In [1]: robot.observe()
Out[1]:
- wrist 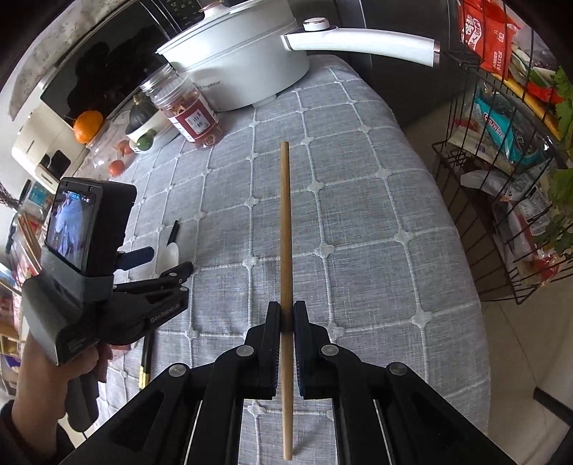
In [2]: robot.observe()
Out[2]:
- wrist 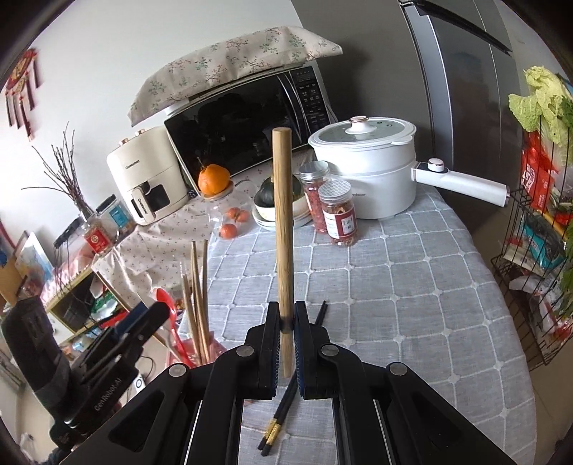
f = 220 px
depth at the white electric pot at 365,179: 37 centimetres
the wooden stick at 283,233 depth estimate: 9 centimetres
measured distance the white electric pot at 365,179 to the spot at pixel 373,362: 30 centimetres
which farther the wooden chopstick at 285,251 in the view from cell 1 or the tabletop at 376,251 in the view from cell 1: the tabletop
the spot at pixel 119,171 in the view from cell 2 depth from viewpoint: 50 centimetres
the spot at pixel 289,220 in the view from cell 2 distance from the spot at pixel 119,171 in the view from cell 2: 70 centimetres
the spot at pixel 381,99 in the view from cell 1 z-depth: 24 centimetres
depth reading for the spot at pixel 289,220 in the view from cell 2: 9 centimetres
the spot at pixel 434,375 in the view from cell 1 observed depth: 12 centimetres
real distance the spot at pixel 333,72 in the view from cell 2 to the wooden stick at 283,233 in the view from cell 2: 87 centimetres
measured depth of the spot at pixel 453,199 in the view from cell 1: 29 centimetres
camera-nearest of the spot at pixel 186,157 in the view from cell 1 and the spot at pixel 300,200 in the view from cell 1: the spot at pixel 300,200 in the view from cell 1
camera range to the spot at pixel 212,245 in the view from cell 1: 23 centimetres
